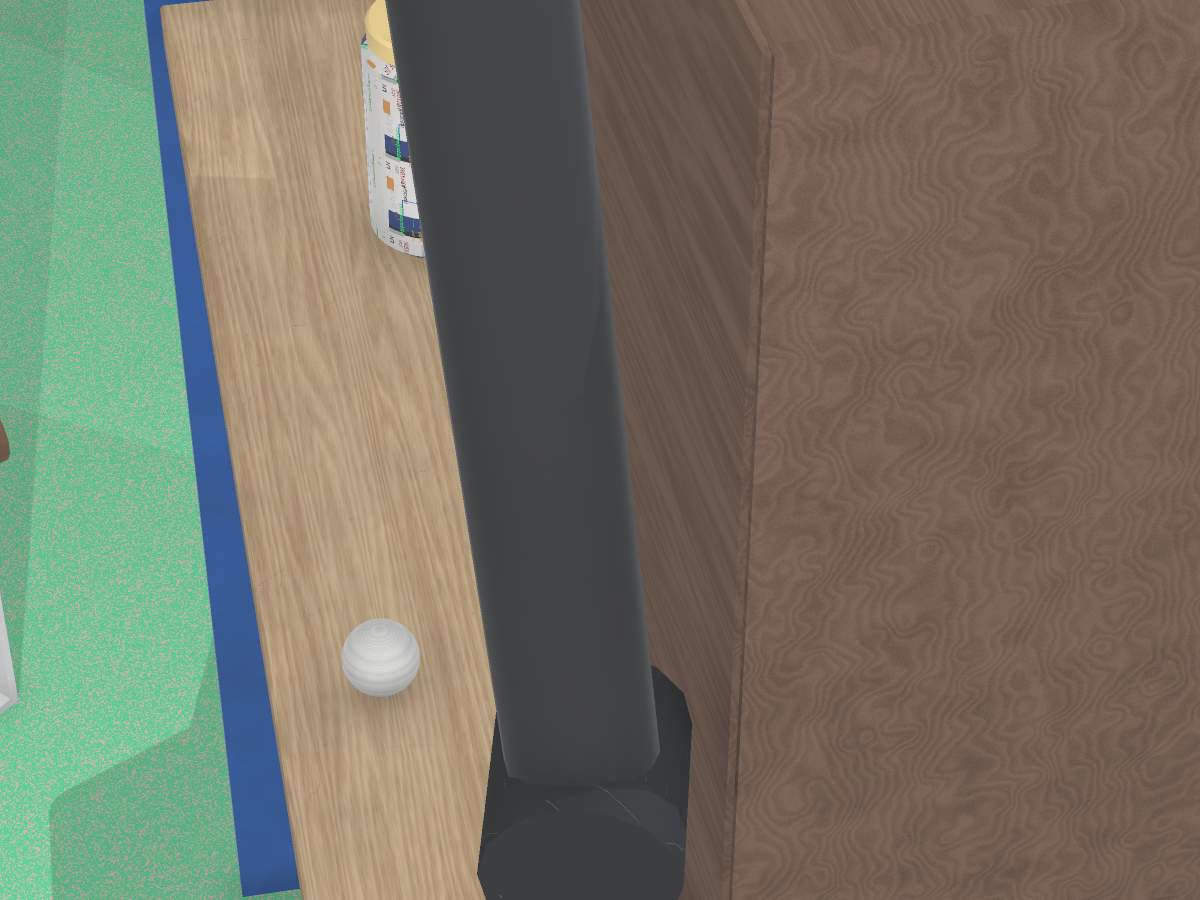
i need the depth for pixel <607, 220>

The camera is 137cm from pixel <607, 220>.

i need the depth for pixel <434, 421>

The camera is 173cm from pixel <434, 421>.

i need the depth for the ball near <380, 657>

The camera is 154cm from the ball near <380, 657>.

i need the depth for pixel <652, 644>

The camera is 143cm from pixel <652, 644>.

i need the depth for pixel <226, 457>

The camera is 231cm from pixel <226, 457>.

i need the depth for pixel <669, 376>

The camera is 130cm from pixel <669, 376>.

